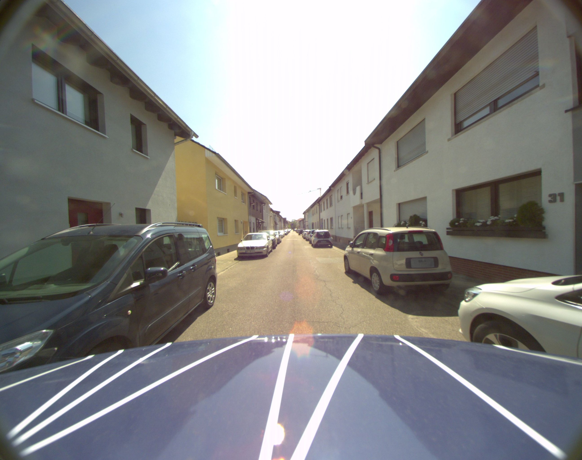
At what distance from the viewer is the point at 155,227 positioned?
714cm

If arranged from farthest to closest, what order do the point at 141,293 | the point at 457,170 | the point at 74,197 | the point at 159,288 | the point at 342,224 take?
the point at 342,224
the point at 457,170
the point at 74,197
the point at 159,288
the point at 141,293

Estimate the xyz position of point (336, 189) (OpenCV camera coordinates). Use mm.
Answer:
(4927, -4733, 22506)

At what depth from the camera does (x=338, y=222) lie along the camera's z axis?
73.2 feet

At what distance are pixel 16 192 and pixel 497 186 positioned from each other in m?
9.86

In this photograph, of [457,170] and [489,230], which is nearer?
[489,230]

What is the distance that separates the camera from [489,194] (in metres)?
5.52

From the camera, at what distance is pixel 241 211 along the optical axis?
1845cm

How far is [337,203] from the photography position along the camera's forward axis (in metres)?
22.5

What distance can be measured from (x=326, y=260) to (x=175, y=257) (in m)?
8.36

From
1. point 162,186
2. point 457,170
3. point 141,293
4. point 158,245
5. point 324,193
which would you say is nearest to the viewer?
point 141,293

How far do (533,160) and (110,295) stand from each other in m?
7.17

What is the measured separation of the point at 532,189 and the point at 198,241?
24.0 feet

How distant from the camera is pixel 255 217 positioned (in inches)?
1021

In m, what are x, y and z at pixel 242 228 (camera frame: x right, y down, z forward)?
(-4.53, -0.38, 18.51)

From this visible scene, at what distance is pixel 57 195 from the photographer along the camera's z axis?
13.8ft

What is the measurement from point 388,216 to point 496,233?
550 cm

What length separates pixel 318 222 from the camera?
39.2 metres

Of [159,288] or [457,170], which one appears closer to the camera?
[159,288]

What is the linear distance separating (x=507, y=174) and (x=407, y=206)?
4.29 meters

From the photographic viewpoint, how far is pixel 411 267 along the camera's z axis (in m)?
4.21

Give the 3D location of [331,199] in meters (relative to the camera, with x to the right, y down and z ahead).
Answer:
(5.07, -4.26, 26.56)

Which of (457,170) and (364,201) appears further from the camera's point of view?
(364,201)
